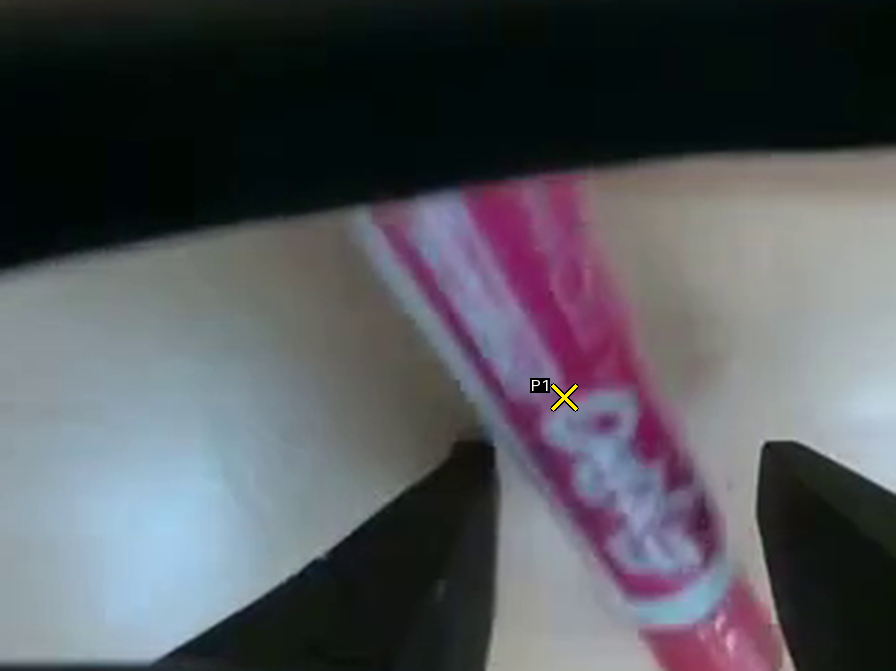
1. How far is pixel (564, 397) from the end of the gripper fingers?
3.0cm
